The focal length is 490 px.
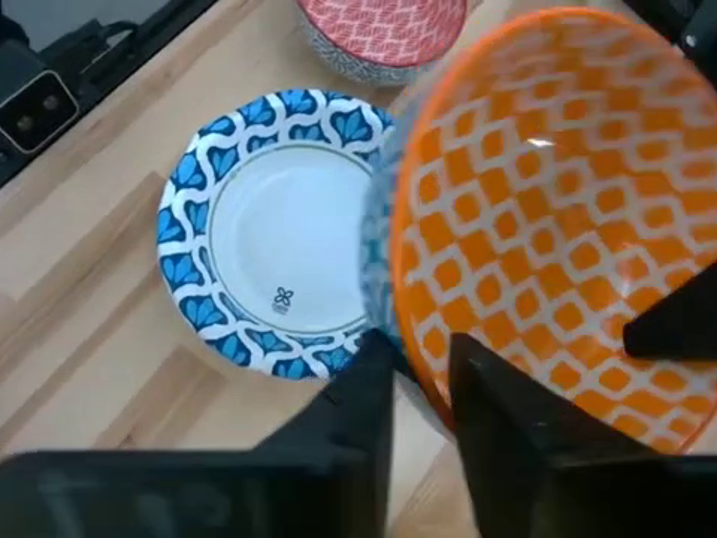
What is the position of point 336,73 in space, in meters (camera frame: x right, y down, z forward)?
(-0.012, -0.109, 0.273)

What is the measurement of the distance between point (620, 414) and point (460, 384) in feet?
0.243

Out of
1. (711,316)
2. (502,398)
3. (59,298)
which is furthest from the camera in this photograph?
(59,298)

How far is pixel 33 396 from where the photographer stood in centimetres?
21.1

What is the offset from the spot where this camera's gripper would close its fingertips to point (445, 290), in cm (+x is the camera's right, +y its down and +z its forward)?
(1.0, -1.3, 3.3)

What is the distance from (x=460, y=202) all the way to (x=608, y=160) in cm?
5.4

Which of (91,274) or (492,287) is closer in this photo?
(492,287)

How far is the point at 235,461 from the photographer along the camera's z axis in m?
0.036

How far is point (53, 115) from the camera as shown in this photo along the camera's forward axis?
23.4 cm

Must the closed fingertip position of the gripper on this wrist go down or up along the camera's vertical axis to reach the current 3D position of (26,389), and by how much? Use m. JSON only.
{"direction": "down", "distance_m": 0.032}

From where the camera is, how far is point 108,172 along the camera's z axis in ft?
0.750

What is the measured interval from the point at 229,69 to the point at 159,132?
51 millimetres

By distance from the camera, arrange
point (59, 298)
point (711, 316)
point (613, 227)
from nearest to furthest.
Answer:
point (711, 316)
point (613, 227)
point (59, 298)

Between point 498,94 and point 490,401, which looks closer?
point 490,401

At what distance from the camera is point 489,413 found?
7.3 centimetres

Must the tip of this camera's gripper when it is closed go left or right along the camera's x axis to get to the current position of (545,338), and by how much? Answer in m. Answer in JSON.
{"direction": "right", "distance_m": 0.044}

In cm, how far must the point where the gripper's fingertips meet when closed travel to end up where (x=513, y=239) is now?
6.6

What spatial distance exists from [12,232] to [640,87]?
24.7cm

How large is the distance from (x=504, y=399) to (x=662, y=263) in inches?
4.56

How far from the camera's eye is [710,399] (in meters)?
0.129

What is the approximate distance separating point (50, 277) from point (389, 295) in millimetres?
182

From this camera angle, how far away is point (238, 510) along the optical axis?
3.6 centimetres

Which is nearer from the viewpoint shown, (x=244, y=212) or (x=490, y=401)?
(x=490, y=401)

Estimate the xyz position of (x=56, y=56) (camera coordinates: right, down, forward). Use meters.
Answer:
(-0.146, -0.103, 0.241)

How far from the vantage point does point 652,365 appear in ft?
0.469

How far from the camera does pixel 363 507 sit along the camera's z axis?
0.175 ft

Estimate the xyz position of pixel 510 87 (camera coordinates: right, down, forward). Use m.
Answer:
(0.042, -0.051, 0.134)
